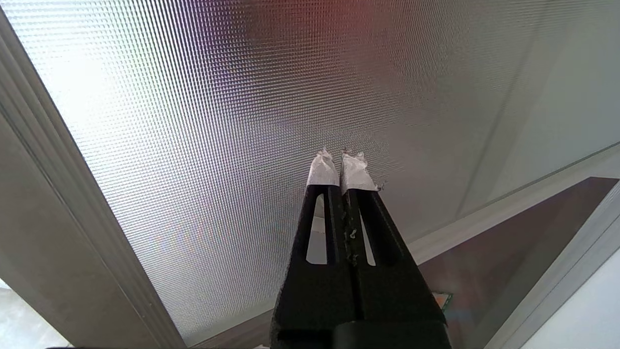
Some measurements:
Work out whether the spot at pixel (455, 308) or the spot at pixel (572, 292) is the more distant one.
The spot at pixel (455, 308)
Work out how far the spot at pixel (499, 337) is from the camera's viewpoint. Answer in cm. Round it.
70 centimetres
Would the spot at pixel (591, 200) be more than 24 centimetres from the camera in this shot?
Yes
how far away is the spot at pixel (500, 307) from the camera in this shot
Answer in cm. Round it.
64 centimetres
